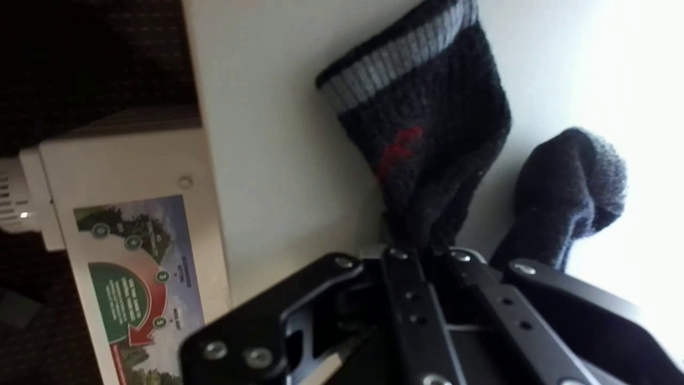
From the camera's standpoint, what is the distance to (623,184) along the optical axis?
0.513 feet

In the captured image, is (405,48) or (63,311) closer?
(405,48)

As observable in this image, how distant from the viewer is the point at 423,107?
0.477ft

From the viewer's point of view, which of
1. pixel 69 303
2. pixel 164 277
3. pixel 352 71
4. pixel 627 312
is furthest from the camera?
pixel 69 303

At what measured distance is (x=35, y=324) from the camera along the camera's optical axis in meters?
0.88

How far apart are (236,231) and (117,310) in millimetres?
229

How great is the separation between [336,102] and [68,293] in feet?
3.29

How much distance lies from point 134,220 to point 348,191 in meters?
0.22

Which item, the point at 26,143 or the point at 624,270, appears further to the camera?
the point at 26,143

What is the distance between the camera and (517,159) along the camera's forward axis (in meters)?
0.17

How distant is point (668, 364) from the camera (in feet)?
0.29

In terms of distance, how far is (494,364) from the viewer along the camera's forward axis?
3.36 inches

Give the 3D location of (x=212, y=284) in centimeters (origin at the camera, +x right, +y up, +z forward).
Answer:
(-11.1, -7.7, 33.5)

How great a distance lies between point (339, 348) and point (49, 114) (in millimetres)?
902

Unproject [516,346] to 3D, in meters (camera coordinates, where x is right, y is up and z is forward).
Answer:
(0.036, -0.032, 0.082)

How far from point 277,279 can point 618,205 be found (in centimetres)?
14.0

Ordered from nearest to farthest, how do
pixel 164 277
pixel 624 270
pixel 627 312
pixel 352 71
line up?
pixel 627 312 → pixel 352 71 → pixel 624 270 → pixel 164 277

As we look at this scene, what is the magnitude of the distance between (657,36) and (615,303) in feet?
0.41

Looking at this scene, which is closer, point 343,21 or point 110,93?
point 343,21

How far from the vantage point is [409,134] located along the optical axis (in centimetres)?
14.6

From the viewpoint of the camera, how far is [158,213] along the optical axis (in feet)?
1.00

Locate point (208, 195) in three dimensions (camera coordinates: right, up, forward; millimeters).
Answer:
(-107, -1, 315)

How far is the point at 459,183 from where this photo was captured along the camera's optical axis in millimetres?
152
